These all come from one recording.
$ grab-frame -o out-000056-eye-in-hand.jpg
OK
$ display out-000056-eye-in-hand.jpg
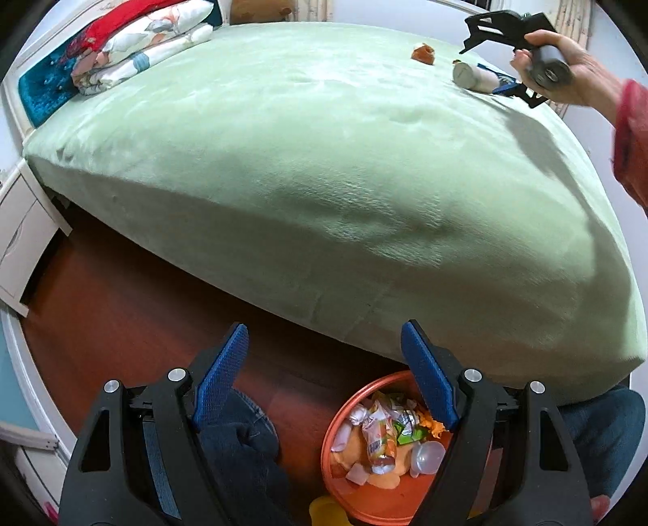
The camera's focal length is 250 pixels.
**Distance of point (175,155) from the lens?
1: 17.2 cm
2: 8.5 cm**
1

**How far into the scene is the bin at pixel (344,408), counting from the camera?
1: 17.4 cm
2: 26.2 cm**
2

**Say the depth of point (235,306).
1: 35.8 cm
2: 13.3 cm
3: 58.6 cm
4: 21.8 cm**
3

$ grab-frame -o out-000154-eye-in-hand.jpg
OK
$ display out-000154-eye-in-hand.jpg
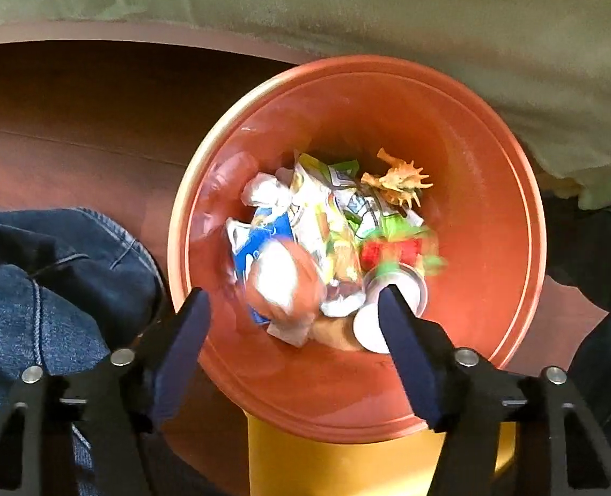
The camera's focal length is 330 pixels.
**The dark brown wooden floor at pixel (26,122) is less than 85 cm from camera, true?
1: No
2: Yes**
2

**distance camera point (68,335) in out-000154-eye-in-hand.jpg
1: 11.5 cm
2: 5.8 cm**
1

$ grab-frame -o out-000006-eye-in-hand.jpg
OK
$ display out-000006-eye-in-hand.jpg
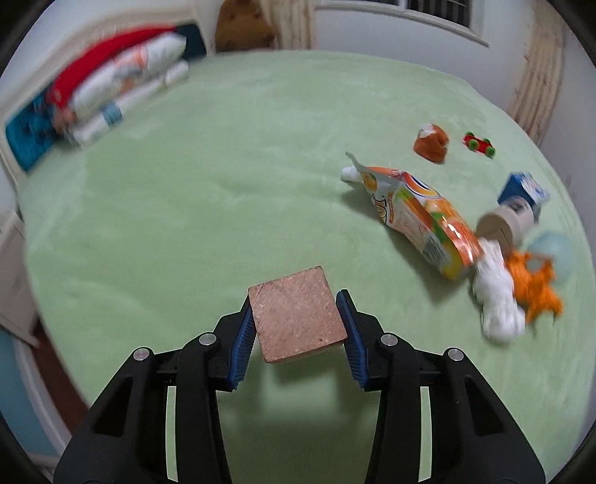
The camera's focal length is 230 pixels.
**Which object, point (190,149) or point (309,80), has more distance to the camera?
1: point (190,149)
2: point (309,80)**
2

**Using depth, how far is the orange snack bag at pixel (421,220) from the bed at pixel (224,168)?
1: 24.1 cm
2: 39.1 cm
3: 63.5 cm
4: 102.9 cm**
1

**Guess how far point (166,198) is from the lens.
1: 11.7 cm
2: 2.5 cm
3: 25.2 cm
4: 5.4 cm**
3

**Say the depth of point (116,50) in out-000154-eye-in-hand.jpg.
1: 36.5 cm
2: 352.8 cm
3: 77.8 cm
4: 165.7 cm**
1

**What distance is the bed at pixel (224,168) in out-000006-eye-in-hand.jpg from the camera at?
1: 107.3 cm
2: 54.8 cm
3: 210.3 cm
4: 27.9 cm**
4

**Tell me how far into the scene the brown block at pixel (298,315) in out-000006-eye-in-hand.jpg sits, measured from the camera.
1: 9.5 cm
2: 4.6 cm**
1

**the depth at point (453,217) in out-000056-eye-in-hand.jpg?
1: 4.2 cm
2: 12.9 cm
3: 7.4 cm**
2

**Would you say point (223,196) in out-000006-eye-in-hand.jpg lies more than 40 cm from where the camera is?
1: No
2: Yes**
1

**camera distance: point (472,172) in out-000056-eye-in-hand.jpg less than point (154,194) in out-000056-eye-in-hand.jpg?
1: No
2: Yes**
2

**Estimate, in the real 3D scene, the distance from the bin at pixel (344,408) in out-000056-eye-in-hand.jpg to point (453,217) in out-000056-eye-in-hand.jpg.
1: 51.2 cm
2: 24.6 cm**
2

